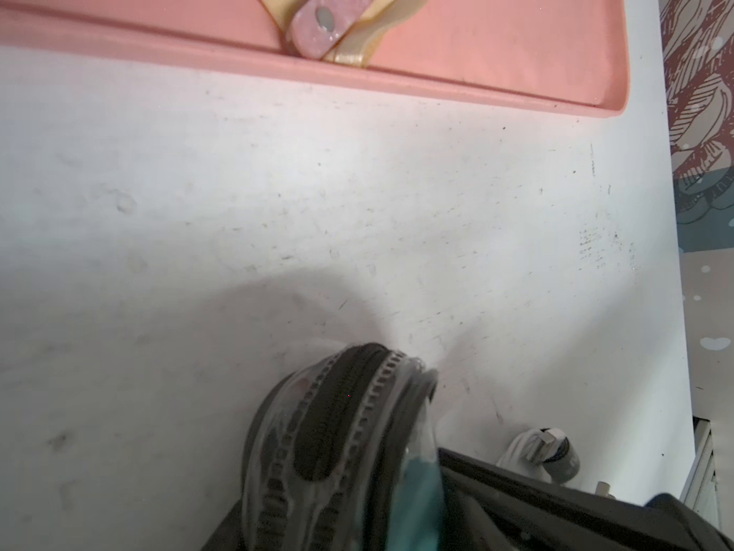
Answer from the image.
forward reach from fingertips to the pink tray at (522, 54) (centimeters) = 15.9
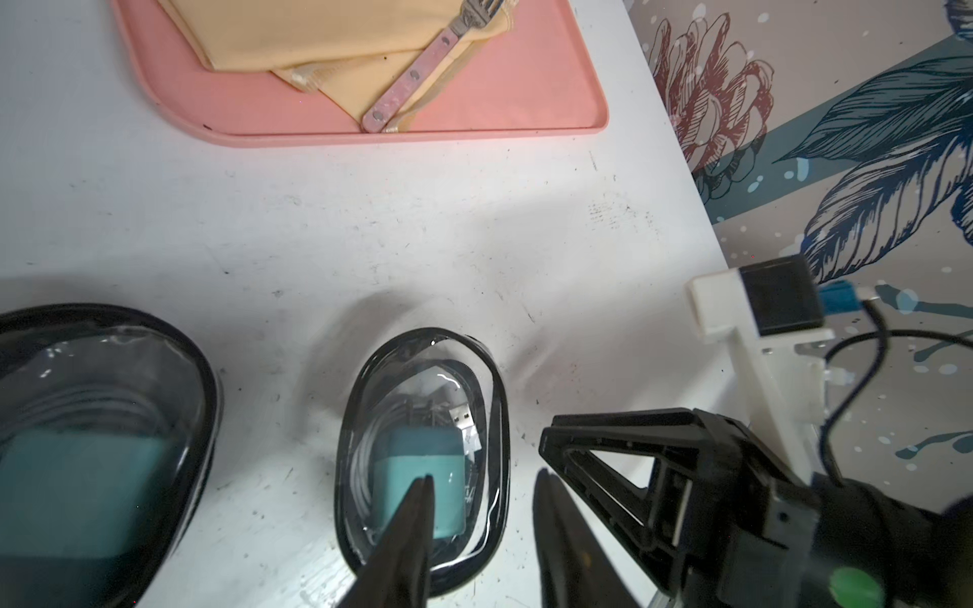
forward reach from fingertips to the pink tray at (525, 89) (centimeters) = 30.3
